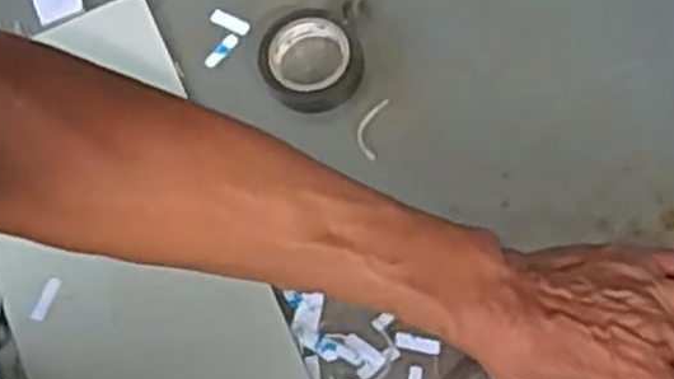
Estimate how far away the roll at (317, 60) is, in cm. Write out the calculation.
Endpoints: (258, 60), (364, 60)
Actual size ≈ 6.4 cm
Size in the image = 364 - 258 = 106 px
Focal length ≈ 1000 px
Distance = focal length * actual size / size in the image = 1000 * 6.4 / 106 = 60.4 cm
